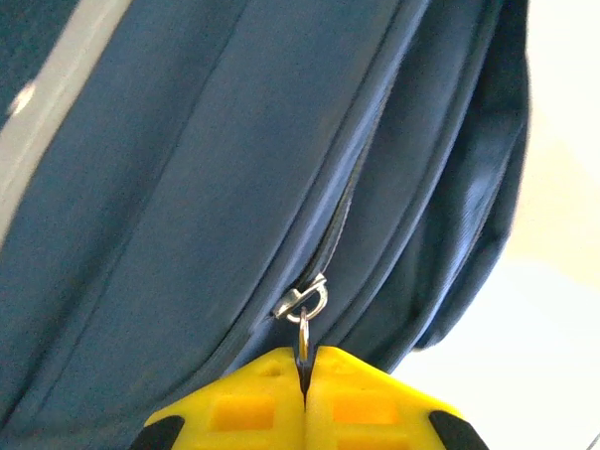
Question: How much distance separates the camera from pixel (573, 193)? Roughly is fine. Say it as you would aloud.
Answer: Twenty-six centimetres

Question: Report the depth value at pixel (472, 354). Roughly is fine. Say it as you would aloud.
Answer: Twenty-three centimetres

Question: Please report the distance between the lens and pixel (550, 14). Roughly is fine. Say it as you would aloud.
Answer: Twenty-six centimetres

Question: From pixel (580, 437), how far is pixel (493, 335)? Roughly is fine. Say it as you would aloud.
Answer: Ten centimetres

